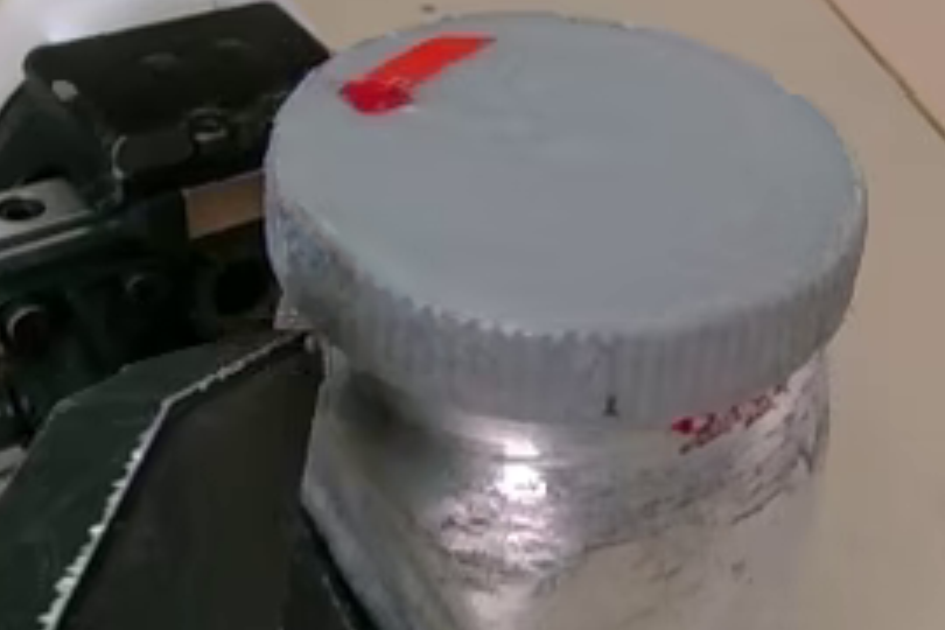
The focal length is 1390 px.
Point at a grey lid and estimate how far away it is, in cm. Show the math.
Location: (568, 225)
Edges: (267, 218), (862, 218)
Span in the image = 862 - 267 = 595 px
Physical span ≈ 5.0 cm
Distance from the camera = focal length × physical span / span in the image = 1390 × 5.0 / 595 = 11.7 cm
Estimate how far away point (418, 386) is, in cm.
10.7
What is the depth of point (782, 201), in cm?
12.0
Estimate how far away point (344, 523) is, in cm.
12.6
